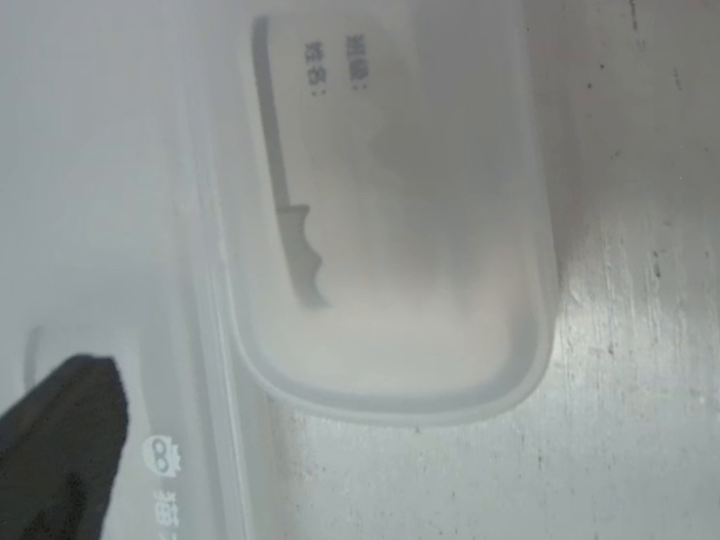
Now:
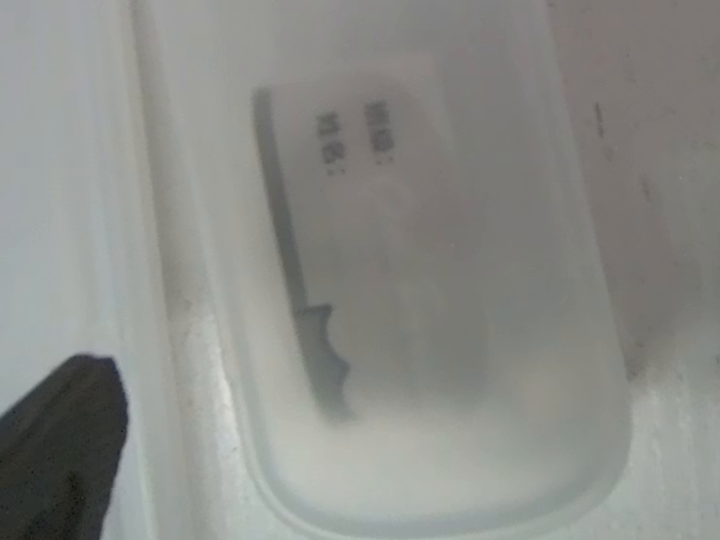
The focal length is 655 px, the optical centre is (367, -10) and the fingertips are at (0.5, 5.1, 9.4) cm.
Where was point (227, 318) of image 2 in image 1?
[230, 209]
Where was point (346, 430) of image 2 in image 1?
[317, 312]
